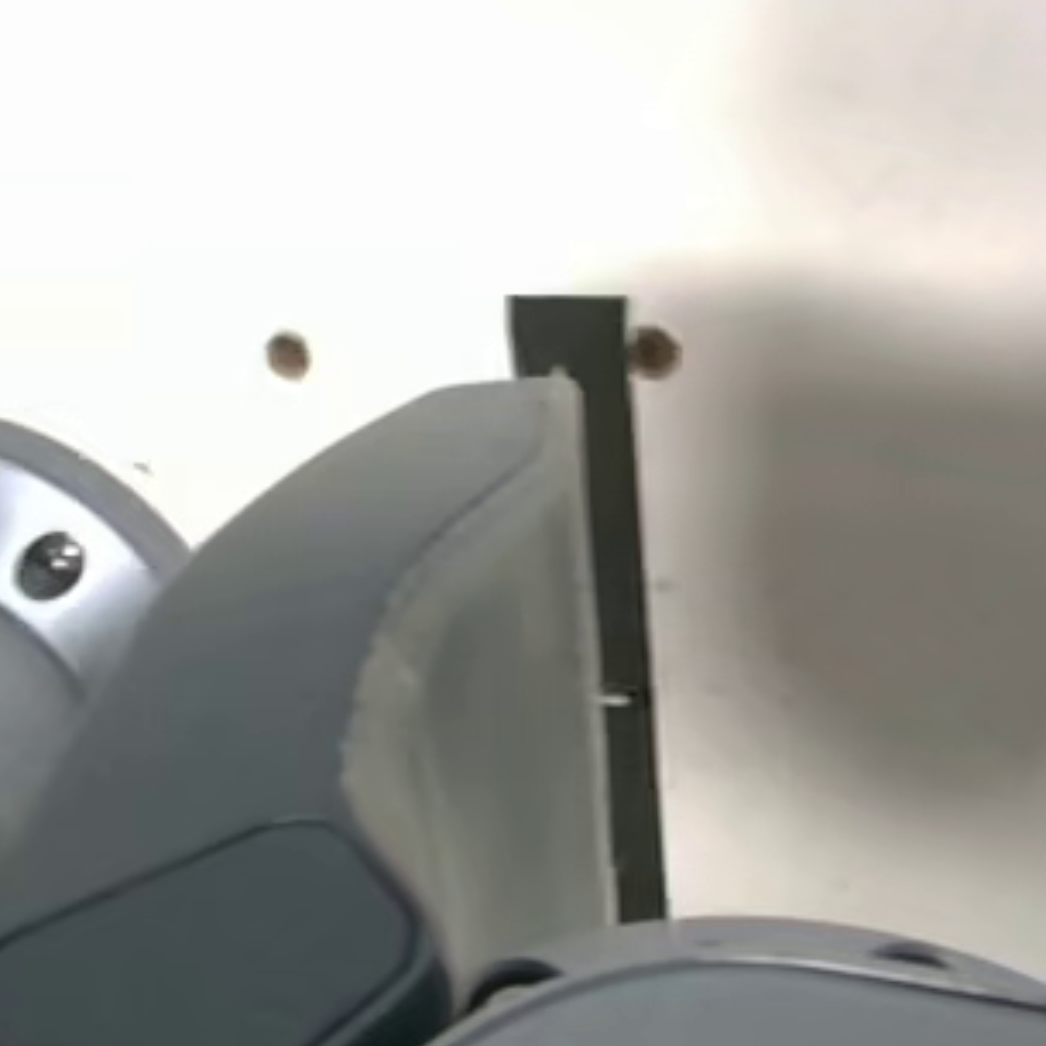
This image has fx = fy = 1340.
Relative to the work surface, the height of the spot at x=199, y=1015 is 16 centimetres.
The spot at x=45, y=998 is 16 centimetres above the work surface.
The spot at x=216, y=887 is 16 centimetres above the work surface.
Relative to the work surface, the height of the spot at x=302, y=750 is 15 centimetres.
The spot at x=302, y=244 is 0 centimetres above the work surface.
